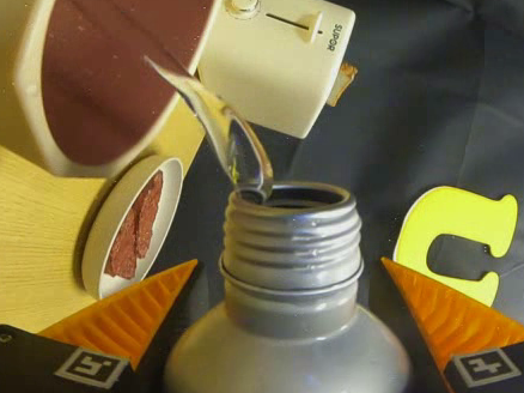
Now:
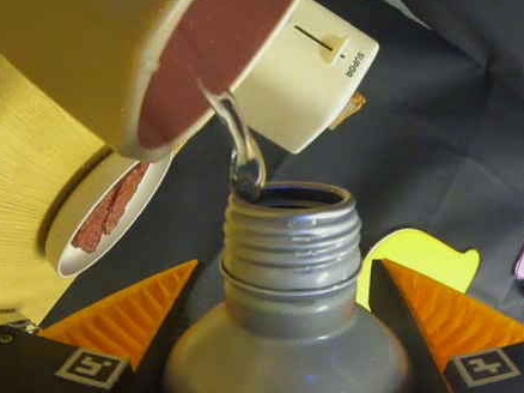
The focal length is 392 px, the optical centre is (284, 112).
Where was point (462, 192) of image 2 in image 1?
[482, 138]
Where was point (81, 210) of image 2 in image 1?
[106, 238]
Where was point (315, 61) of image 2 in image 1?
[294, 43]
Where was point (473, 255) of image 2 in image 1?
[509, 201]
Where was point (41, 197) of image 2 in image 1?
[63, 235]
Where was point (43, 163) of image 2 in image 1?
[55, 203]
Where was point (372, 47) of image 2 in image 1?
[348, 16]
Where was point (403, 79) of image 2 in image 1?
[396, 40]
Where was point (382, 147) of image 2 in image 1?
[392, 113]
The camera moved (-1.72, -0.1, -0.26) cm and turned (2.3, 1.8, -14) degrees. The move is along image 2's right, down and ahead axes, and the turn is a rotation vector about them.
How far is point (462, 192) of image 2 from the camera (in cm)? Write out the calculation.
In image 1: (482, 138)
Lens distortion: too large to triangulate
Depth by eye ≈ 86.7 cm
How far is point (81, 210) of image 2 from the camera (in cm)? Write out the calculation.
In image 1: (106, 238)
Lens distortion: too large to triangulate
Depth by eye ≈ 27.4 cm
